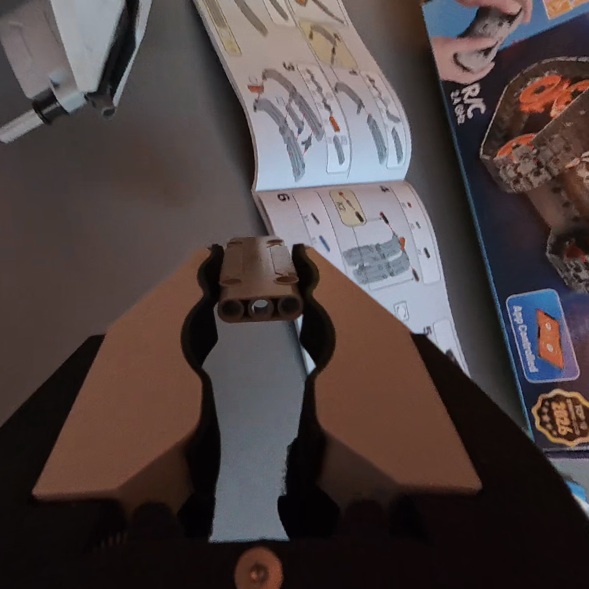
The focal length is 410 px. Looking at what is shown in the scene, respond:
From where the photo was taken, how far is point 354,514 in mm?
61

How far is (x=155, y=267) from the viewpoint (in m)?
0.18

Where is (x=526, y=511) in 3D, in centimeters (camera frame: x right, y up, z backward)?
(3.3, -3.1, -6.4)

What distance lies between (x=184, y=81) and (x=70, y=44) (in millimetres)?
109

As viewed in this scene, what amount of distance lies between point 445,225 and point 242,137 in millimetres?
164

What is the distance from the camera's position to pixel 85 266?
16.3cm

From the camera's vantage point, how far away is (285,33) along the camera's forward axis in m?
0.25

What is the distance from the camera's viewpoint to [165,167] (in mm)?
193

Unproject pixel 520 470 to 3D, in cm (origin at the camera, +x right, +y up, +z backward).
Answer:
(3.6, -2.8, -6.9)

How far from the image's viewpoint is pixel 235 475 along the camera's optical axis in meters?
0.18

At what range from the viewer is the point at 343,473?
70 millimetres

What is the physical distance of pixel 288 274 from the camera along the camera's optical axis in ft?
0.40

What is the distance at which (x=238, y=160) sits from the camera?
21.7 cm

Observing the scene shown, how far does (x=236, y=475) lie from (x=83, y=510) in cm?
13.0

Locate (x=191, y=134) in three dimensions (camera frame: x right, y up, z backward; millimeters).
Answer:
(-53, 81, -205)
